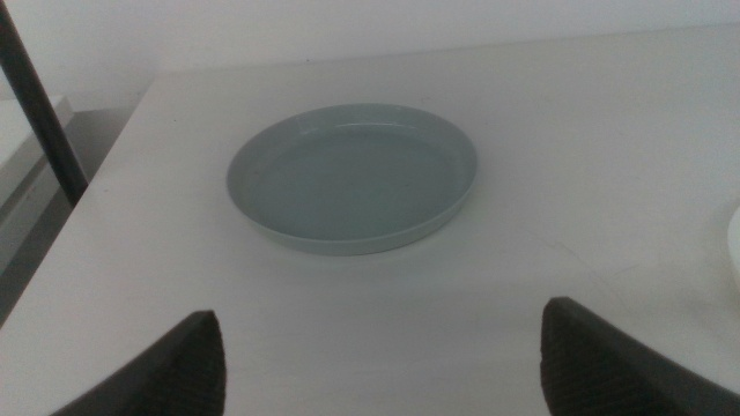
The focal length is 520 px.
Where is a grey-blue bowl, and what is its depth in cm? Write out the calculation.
Location: (353, 175)
Opposite edges: (227, 179), (474, 179)
Apparent size = 474 - 227 = 247 px
Actual size ≈ 18.2 cm
Depth = focal length × actual size / apparent size = 520 × 18.2 / 247 = 38.3 cm
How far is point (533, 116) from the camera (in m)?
0.471
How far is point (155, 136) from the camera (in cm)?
48.7
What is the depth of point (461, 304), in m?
0.294
